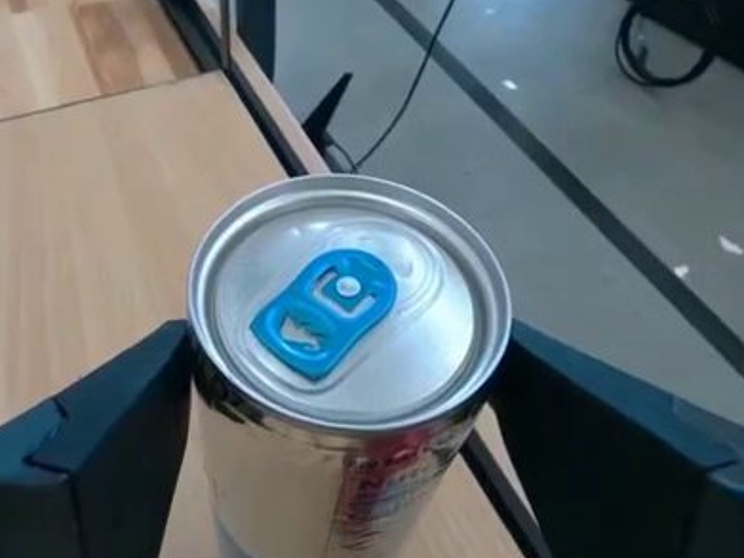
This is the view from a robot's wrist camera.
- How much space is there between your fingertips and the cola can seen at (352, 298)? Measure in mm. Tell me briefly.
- roughly 13 millimetres
